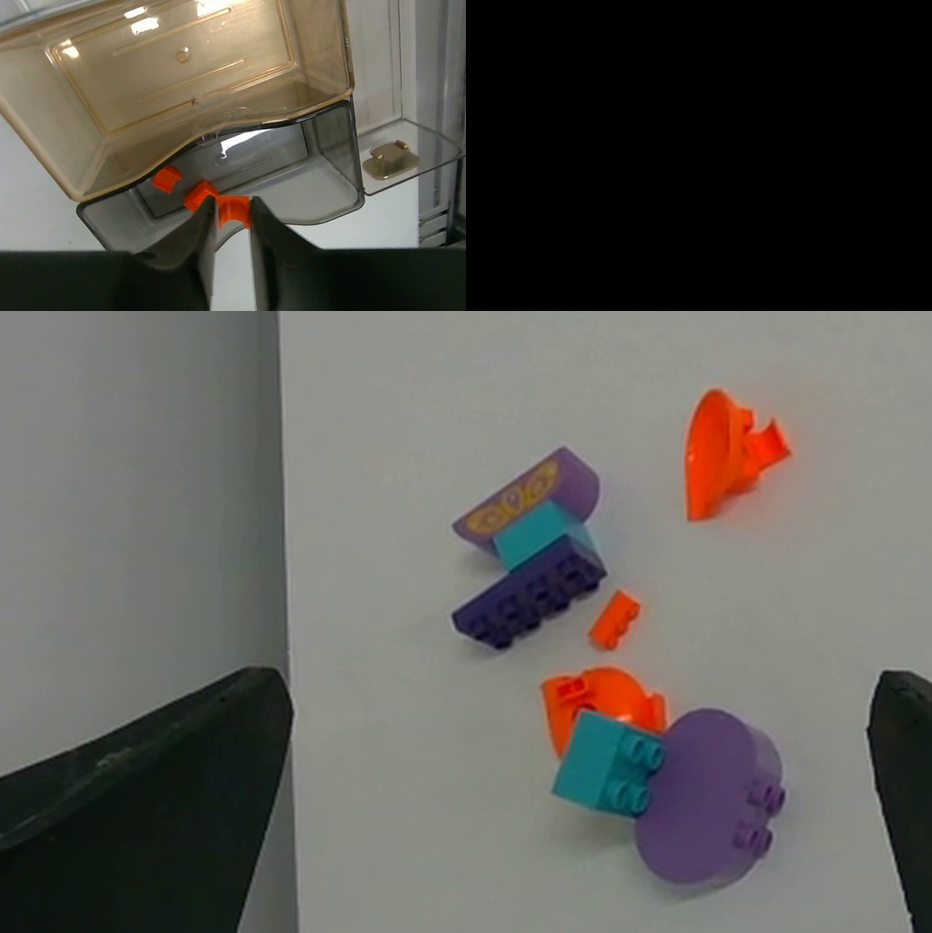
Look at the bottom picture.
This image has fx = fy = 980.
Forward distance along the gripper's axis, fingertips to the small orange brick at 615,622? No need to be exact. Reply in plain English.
Projected onto the approach axis, the distance from the fingertips to the small orange brick at 615,622 comes to 7 in.
